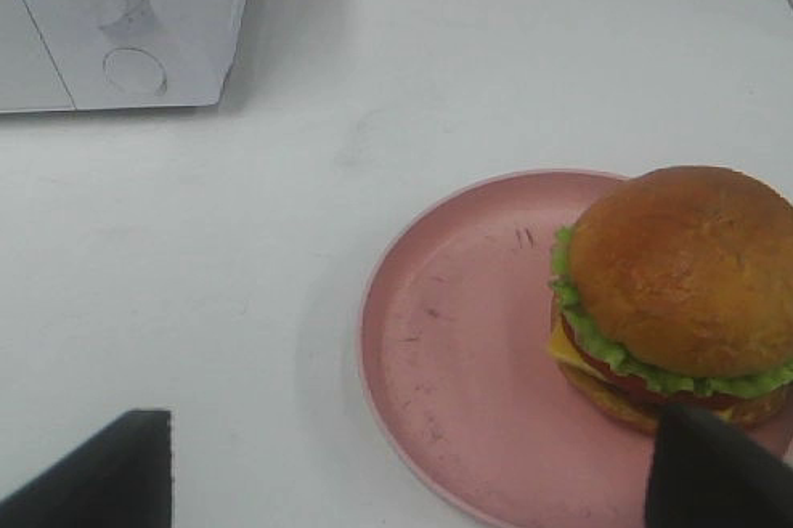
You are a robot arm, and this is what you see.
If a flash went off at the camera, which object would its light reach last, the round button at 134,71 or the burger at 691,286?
The round button.

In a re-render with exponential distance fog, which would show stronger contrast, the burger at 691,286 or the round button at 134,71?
The burger.

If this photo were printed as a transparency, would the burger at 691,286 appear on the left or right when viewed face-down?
Left.

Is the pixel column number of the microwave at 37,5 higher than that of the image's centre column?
No.

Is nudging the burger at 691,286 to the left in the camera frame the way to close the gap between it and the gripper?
Yes.

